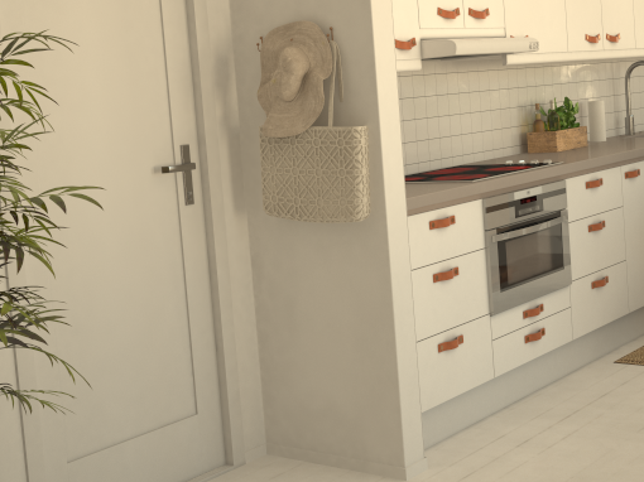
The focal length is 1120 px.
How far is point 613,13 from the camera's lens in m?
5.77

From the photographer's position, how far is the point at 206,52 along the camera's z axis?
3873 millimetres

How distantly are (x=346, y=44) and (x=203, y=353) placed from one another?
1186 millimetres

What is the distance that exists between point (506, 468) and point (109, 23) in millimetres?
1992

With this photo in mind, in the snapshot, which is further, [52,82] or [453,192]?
[453,192]

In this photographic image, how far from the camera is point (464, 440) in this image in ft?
13.8

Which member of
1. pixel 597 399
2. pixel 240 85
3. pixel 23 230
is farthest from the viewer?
pixel 597 399

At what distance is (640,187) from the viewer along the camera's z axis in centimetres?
549

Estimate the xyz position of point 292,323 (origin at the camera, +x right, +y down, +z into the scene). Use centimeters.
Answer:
(-11, 29, 401)

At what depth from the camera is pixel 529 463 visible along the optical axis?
154 inches

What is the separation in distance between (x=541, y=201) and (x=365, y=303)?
119cm

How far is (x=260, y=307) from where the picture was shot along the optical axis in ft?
13.4

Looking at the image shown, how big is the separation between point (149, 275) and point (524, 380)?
1761 mm

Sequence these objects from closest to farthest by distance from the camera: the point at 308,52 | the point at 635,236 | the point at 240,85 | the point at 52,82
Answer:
the point at 52,82 → the point at 308,52 → the point at 240,85 → the point at 635,236

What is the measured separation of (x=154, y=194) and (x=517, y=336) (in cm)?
163

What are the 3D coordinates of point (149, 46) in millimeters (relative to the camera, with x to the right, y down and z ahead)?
(-579, -657, 3716)

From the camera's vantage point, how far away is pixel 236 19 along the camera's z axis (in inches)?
156

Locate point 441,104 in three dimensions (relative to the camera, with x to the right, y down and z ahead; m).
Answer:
(0.54, -0.62, 5.12)

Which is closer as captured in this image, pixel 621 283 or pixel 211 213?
pixel 211 213

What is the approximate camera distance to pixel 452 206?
4.13 m

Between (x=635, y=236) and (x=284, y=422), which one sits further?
(x=635, y=236)

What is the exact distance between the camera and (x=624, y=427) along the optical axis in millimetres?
4244

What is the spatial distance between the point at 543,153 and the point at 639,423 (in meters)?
1.72
